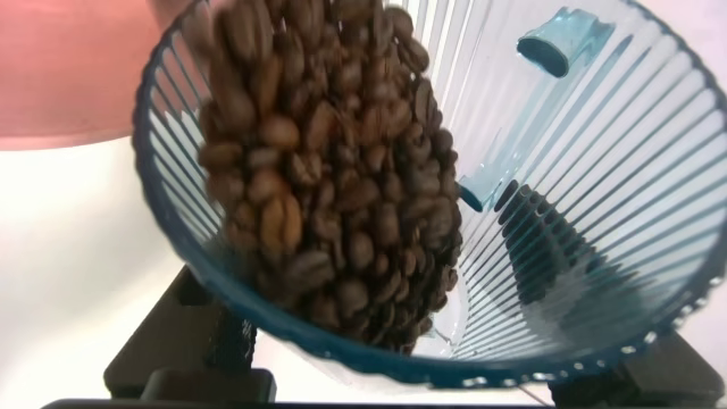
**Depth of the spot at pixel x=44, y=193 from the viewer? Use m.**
Around 0.160 m.

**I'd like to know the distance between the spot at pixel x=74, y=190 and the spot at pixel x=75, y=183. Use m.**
About 0.004 m apart.

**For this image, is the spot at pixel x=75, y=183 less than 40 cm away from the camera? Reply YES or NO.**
YES

